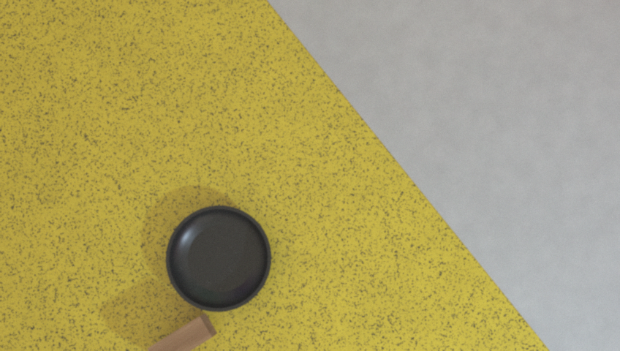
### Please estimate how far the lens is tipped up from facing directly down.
About 7 deg.

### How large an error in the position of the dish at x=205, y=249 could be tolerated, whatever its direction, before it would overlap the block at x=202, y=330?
About 0.6 centimeters.

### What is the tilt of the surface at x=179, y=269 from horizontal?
About 39 deg.

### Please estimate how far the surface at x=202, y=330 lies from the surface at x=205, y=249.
About 11.4 centimeters.

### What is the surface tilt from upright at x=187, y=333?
About 90 deg.

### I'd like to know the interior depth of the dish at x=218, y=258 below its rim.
About 2.3 centimeters.

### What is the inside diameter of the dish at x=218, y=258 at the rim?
About 13.1 centimeters.

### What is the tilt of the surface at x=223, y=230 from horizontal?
About 0 deg.

